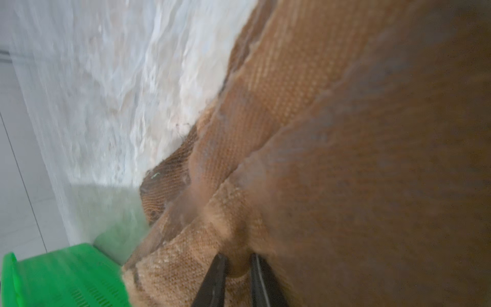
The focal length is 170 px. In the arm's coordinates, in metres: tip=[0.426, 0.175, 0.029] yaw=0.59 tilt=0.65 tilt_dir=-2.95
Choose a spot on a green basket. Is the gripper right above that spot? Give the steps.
Green basket: at (72, 276)
Going straight down, the gripper lands at: (241, 256)
Error right in the image: about -0.275 m
Error up in the image: about -0.146 m
Image right, in the arm's axes = (cos(yaw), sin(yaw)) = (cos(0.59), sin(0.59)) = (0.831, 0.556)
Image up, in the arm's axes = (-sin(yaw), cos(yaw)) = (-0.556, 0.831)
Move = error right * image right + error up * image up = -0.275 * (0.831, 0.556) + (-0.146) * (-0.556, 0.831) = (-0.147, -0.274) m
New position = tip + move = (0.426, 0.175) + (-0.147, -0.274) = (0.279, -0.099) m
Length of the move = sqrt((-0.147)^2 + (-0.274)^2) = 0.311 m
Lined up (within 0.02 m)? 0.311 >= 0.02, so no
